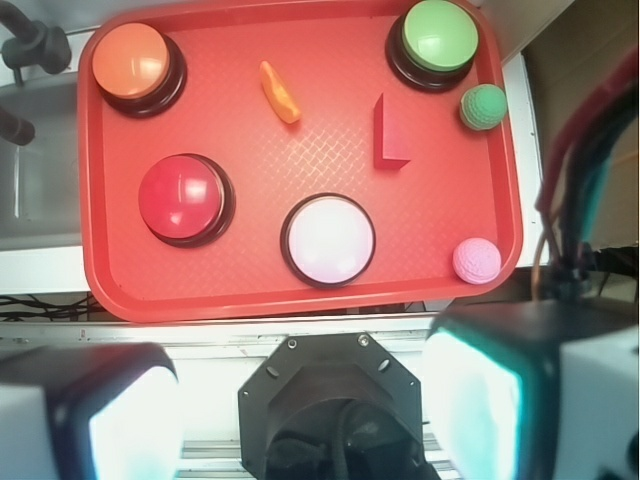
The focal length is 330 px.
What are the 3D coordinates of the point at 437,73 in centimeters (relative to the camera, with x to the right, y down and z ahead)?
(12.0, -15.4, 28.7)

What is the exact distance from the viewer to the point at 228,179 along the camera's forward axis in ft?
0.966

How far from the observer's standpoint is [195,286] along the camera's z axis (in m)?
0.302

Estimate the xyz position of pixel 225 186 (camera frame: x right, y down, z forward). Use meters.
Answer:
(-0.068, -0.051, 0.286)

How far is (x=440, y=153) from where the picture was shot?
310 mm

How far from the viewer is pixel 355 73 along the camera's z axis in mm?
317

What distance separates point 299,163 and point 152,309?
0.189 m

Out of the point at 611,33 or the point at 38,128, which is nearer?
the point at 611,33

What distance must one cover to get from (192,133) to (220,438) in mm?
285

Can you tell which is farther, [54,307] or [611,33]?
[54,307]

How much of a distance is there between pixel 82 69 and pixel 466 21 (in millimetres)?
361

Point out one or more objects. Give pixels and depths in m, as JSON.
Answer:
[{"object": "red tray", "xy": [250, 289], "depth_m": 0.302}, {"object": "orange button", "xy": [135, 62], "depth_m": 0.278}]

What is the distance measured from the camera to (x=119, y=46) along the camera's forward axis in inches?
10.92

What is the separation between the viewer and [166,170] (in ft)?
0.902

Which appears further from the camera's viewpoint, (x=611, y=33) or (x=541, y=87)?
(x=541, y=87)

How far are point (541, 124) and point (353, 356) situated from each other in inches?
11.44

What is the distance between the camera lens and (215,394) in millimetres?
294

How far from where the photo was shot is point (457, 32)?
276 millimetres
